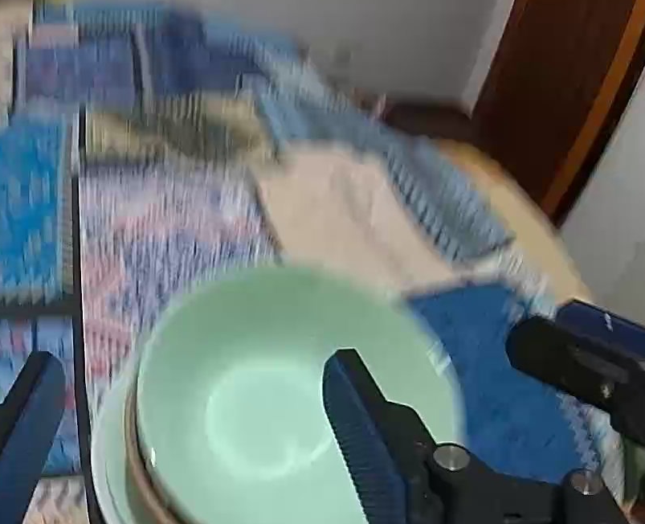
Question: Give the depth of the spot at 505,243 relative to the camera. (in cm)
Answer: 49.0 cm

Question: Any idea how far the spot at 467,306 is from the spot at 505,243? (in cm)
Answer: 11.2 cm

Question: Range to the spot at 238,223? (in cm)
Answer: 42.1 cm

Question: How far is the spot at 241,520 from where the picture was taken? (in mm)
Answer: 172 mm

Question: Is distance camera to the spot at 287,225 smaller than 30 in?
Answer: yep

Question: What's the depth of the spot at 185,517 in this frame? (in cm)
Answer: 15.3 cm

